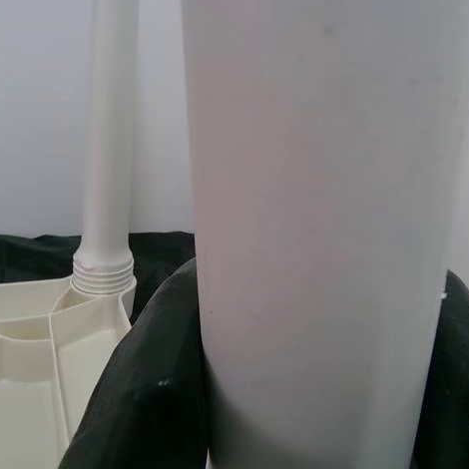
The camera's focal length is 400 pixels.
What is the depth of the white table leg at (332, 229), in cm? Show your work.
True size ~ 3.5 cm
Opposite edges: (197, 229), (448, 229)
Size in pixels = 448 - 197 = 251 px
Distance from the camera = focal length * true size / size in pixels = 400 * 3.5 / 251 = 5.6 cm
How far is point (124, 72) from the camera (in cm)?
35.2
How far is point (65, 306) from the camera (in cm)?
40.0
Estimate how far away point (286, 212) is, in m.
0.052
